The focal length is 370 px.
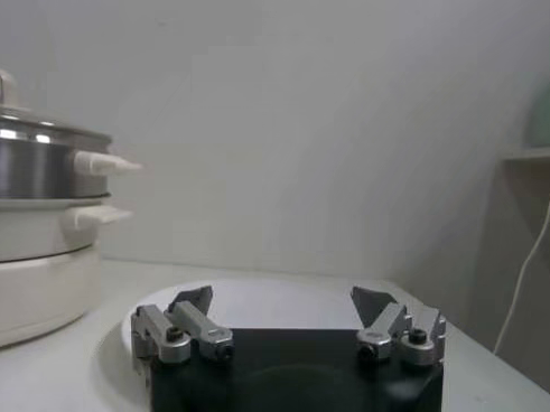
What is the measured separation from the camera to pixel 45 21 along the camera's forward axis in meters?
0.69

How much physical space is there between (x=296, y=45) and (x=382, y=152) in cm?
27.2

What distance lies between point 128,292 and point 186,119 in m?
0.35

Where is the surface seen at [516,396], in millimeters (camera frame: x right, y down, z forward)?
(242, 191, 372)

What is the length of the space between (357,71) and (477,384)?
573mm

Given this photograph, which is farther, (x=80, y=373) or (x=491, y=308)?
(x=491, y=308)

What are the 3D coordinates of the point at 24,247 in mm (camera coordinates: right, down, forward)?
(-246, 41, 356)

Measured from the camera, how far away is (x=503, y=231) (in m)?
0.80

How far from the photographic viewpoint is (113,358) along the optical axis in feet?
1.17

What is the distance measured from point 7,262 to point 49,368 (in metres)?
0.11

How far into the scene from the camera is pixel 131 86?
0.71 m

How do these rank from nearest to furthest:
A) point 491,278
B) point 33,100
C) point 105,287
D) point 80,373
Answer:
point 80,373 < point 105,287 < point 33,100 < point 491,278

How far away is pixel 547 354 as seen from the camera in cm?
83.6

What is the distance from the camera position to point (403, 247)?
78.6cm

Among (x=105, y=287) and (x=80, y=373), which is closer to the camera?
(x=80, y=373)

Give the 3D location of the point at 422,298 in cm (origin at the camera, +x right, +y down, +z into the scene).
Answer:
(31.8, 19.9, 80.2)

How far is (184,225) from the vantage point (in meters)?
0.74

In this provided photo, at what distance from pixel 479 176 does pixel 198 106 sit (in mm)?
595

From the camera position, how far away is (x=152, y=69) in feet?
2.33

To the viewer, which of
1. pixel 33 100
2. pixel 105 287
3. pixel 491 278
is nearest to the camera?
pixel 105 287

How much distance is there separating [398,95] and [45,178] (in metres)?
0.64

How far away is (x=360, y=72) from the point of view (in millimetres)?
738

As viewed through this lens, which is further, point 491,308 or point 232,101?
point 491,308
